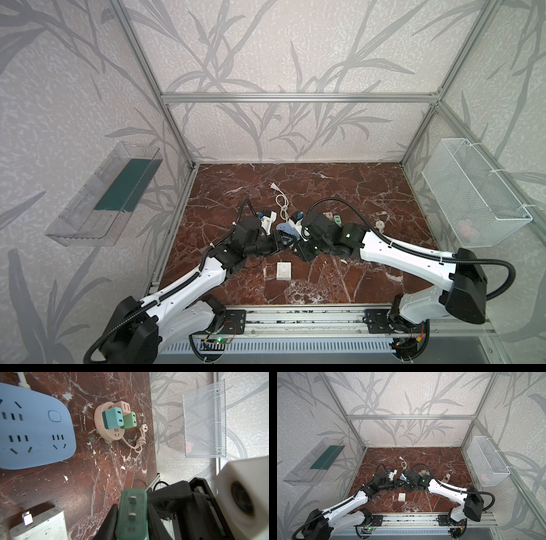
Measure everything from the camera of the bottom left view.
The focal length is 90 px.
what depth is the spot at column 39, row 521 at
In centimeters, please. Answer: 13.8 centimeters
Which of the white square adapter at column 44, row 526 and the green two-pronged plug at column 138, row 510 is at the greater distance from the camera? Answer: the white square adapter
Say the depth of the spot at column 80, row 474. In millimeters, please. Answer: 215 millimeters
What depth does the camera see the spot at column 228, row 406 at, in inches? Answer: 20.5 inches
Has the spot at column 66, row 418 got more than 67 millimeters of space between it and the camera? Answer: yep
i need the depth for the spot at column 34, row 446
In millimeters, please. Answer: 131 millimeters
